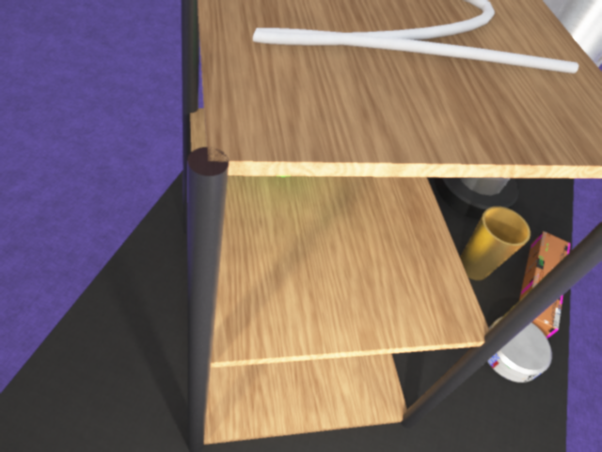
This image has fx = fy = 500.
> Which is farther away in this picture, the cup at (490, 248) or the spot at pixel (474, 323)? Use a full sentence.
For the cup at (490, 248) versus the spot at pixel (474, 323), the deeper object is the cup at (490, 248).
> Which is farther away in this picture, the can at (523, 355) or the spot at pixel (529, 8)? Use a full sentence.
For the can at (523, 355) versus the spot at pixel (529, 8), the deeper object is the can at (523, 355).
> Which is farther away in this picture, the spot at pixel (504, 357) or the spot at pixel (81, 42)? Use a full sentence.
For the spot at pixel (504, 357) versus the spot at pixel (81, 42), the deeper object is the spot at pixel (81, 42).
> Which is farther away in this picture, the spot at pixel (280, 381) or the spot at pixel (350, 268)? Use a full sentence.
For the spot at pixel (280, 381) versus the spot at pixel (350, 268), the deeper object is the spot at pixel (280, 381).
